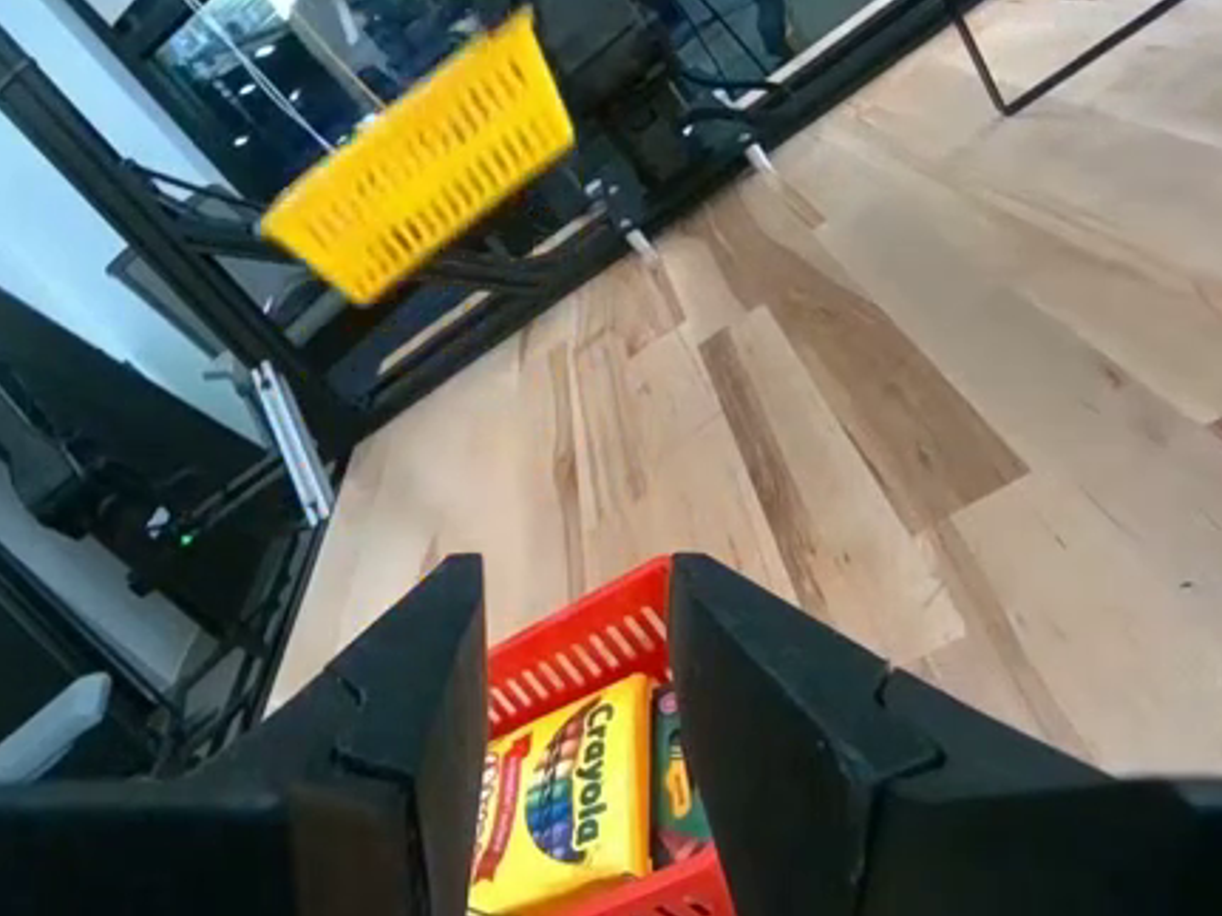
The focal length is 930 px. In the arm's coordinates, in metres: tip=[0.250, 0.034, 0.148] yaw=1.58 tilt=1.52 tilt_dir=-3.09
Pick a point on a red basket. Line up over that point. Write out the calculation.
Red basket: pixel (582, 648)
Where the gripper would land: below the picture
Offset right in the picture ≈ -0.073 m
Offset up in the picture ≈ 0.160 m
Picture right, in the arm's axes = (cos(yaw), sin(yaw)) = (cos(1.58), sin(1.58)) = (-0.009, 1.000)
Picture up, in the arm's axes = (-sin(yaw), cos(yaw)) = (-1.000, -0.009)
Move = offset right × picture right + offset up × picture up = -0.073 × (-0.009, 1.000) + 0.160 × (-1.000, -0.009) = (-0.159, -0.074) m
Goal = tip + move = (0.250, 0.034) + (-0.159, -0.074) = (0.091, -0.040) m
Distance to move = √((-0.159)² + (-0.074)²) = 0.175 m
Already lined up (within 0.02 m)? 0.175 ≥ 0.02, so no
